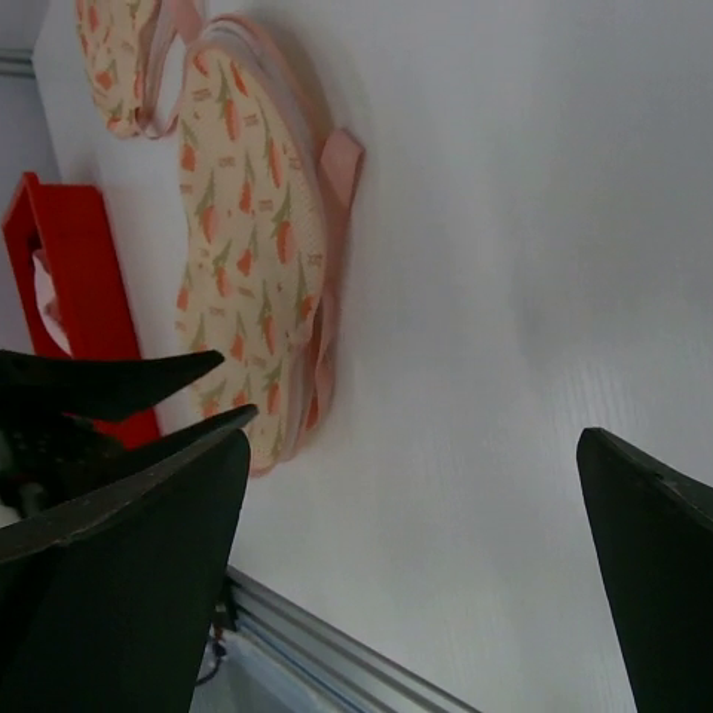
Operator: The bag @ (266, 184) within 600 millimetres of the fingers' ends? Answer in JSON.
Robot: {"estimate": true}
